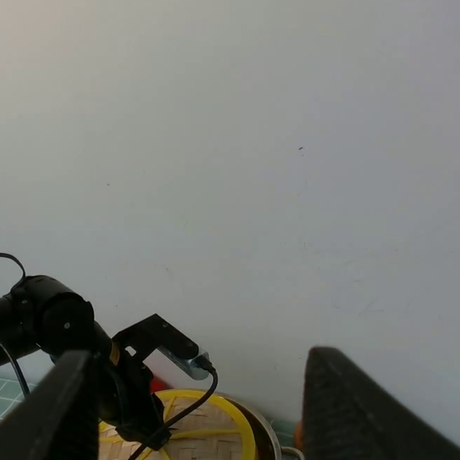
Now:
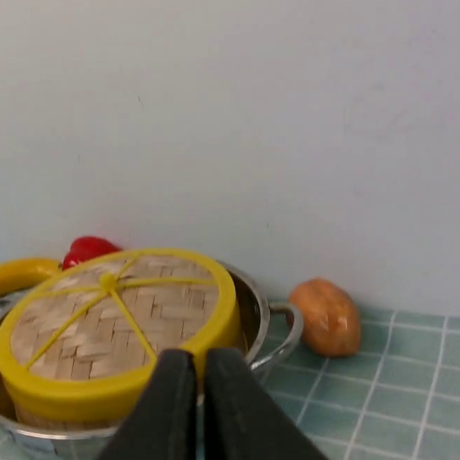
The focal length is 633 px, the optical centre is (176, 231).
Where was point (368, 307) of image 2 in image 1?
hidden
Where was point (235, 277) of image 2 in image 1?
[252, 419]
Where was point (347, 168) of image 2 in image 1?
[335, 331]
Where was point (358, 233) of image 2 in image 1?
hidden
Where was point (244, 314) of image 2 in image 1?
[261, 455]
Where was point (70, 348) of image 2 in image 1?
out of view
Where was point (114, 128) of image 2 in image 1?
[146, 290]
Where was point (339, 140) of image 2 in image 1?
[328, 312]
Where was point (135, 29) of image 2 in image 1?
[164, 223]
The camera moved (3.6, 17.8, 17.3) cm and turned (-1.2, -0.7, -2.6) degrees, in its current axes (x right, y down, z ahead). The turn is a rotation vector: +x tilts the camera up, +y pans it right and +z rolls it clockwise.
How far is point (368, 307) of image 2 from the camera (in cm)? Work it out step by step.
In image 1: hidden, so can't triangulate
Estimated depth ≈ 66.3 cm
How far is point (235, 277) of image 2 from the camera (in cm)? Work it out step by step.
In image 1: (252, 419)
Lens distortion: small
Without the rotation = (252, 419) rotated by (1.2, 0.7, 2.6) degrees = (251, 408)
Shift in y = 408 - 277 = 131 px
Pixels from centre = 408 - 231 = 177 px
Depth = (focal length · move down - pixels from centre · move ahead) / shift = (633 · 17.8 - 177 · 17.3) / 131 = (11267.4 - 3062.1) / 131 = 8205.3 / 131 = 62.6 cm
